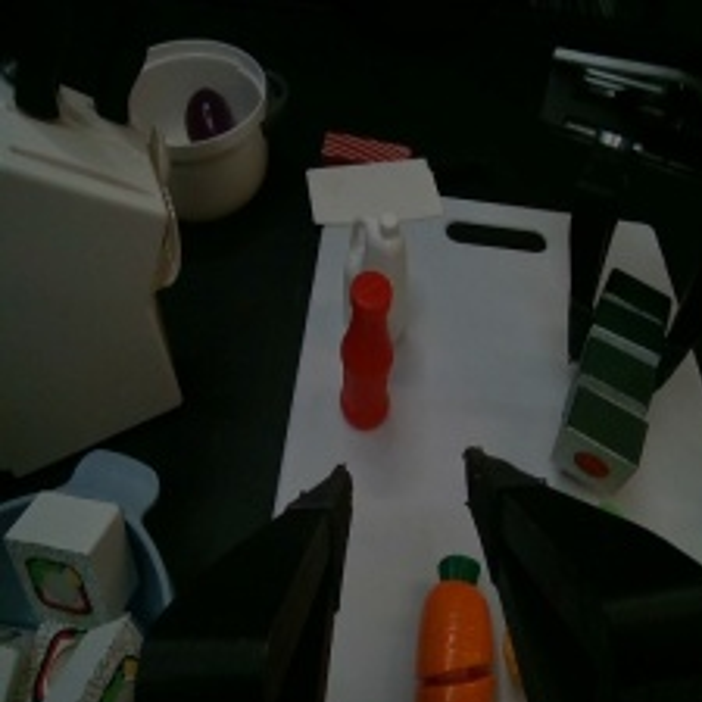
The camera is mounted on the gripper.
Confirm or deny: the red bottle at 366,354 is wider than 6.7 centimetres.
nope
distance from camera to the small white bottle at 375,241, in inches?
11.7 inches
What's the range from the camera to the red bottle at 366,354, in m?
0.275 metres
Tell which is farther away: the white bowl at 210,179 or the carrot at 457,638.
the white bowl
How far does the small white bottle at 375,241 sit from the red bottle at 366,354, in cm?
5.8 centimetres
